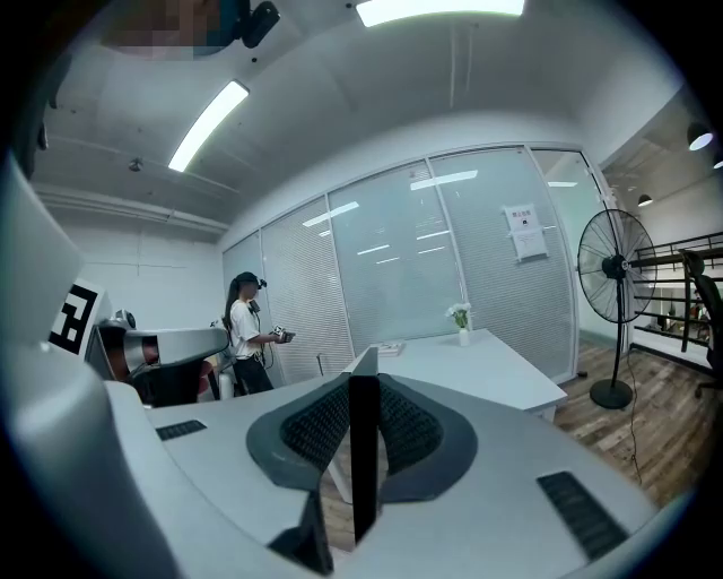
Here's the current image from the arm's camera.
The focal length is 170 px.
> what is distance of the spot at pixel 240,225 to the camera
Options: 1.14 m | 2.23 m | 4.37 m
2.23 m
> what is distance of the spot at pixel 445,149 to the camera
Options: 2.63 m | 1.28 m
1.28 m
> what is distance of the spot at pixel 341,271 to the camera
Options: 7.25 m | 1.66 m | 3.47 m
1.66 m
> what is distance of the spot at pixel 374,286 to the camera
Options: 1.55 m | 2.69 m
1.55 m
